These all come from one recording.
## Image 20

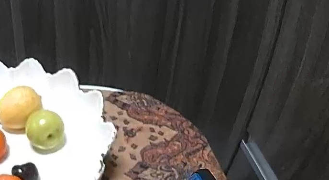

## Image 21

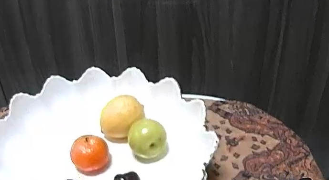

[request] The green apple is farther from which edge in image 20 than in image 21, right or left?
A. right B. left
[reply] A
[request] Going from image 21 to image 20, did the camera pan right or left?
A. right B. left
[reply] A
